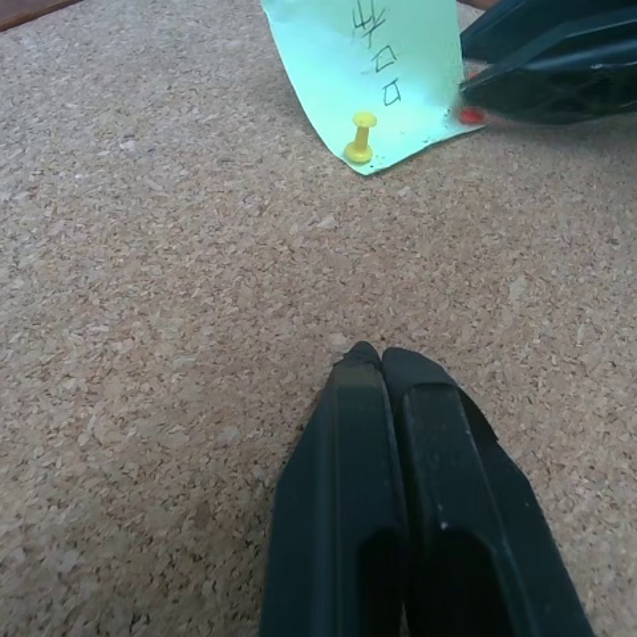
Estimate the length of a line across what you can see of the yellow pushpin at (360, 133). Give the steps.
True size ≈ 1.3 cm
Edge pixels: (357, 162), (363, 112)
Size in pixels = √((363 - 357)² + (162 - 112)²) = 50 px
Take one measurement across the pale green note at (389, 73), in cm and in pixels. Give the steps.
True size ≈ 5.0 cm
Edge pixels: (297, 90), (461, 61)
Size in pixels = √((461 - 297)² + (90 - 61)²) = 167 px
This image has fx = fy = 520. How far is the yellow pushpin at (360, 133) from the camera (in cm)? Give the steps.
Depth = focal length × true size / size in pixels = 520 × 1.3 / 50 = 13.5 cm
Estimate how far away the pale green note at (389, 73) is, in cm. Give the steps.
Depth = focal length × true size / size in pixels = 520 × 5.0 / 167 = 15.6 cm
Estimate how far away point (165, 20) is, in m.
0.19
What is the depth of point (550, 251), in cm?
13.3
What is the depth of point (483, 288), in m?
0.12
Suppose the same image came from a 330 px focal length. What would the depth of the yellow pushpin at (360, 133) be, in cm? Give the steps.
Depth = focal length × true size / size in pixels = 330 × 1.3 / 50 = 8.6 cm
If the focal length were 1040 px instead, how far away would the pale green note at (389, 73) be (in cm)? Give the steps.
Depth = focal length × true size / size in pixels = 1040 × 5.0 / 167 = 31.1 cm
